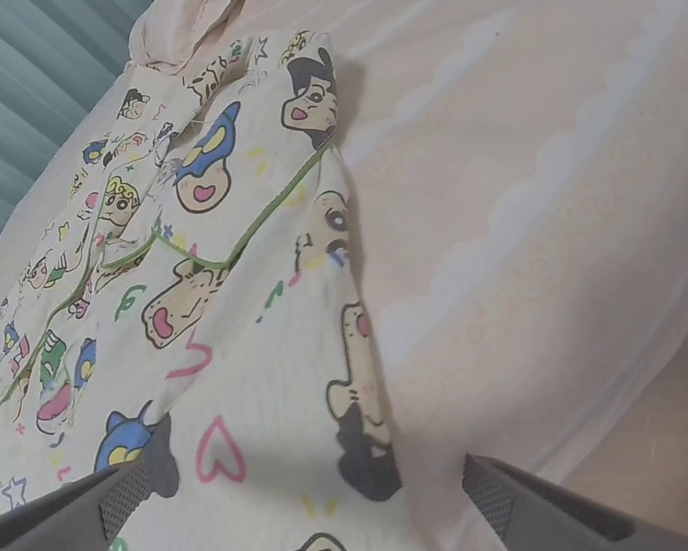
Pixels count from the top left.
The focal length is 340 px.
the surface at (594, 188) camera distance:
10.9 cm
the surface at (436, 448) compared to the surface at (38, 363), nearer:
the surface at (436, 448)
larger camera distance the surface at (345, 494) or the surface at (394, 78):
the surface at (394, 78)
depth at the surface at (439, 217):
12.4 cm
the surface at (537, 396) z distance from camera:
9.2 cm
